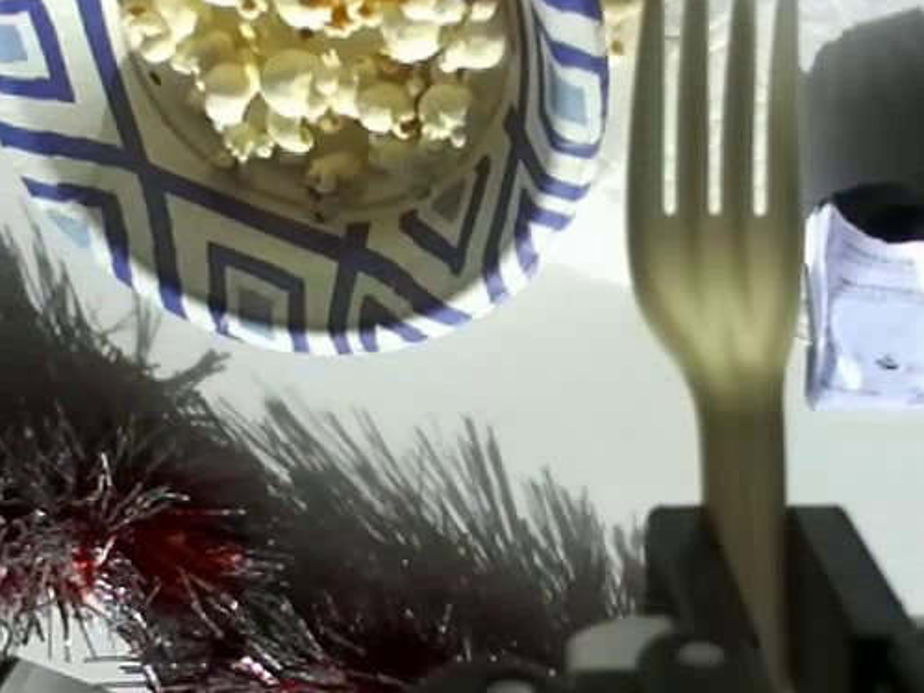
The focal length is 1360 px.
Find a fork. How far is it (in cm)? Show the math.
Position in the image: (717, 299)
Opposite edges: (650, 329), (795, 329)
Apparent size = 795 - 650 = 145 px
Real size ~ 2.1 cm
Depth = focal length * real size / apparent size = 1360 * 2.1 / 145 = 19.7 cm
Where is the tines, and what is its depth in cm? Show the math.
Position in the image: (741, 93)
Opposite edges: (645, 320), (795, 320)
Apparent size = 795 - 645 = 150 px
Real size ~ 2.1 cm
Depth = focal length * real size / apparent size = 1360 * 2.1 / 150 = 19.0 cm
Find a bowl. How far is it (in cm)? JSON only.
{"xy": [243, 288], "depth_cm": 35.8}
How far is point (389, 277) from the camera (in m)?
0.348
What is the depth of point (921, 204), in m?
0.331
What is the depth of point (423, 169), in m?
0.346
